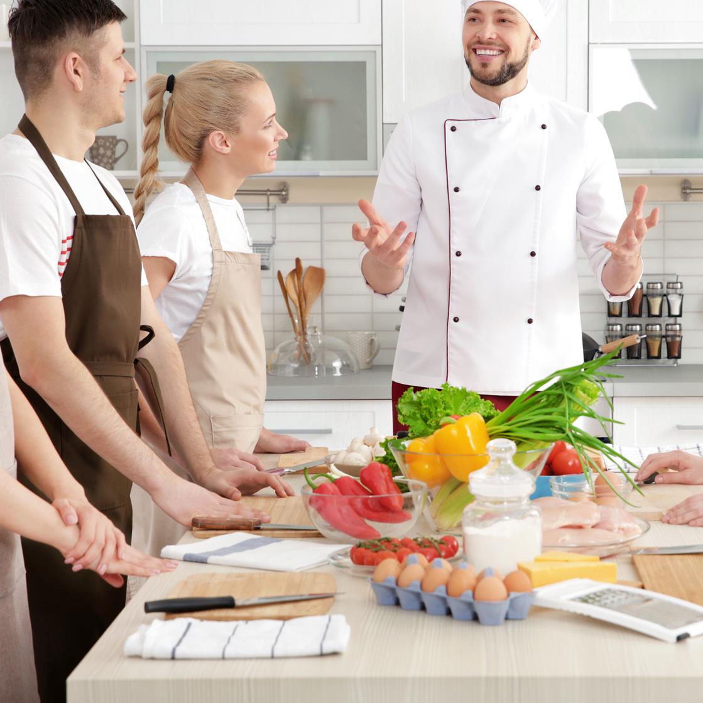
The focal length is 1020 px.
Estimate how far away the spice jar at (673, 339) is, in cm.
385.0
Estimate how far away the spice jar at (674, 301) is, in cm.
385.7
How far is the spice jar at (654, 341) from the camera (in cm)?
384.2
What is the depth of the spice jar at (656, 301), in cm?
385.7
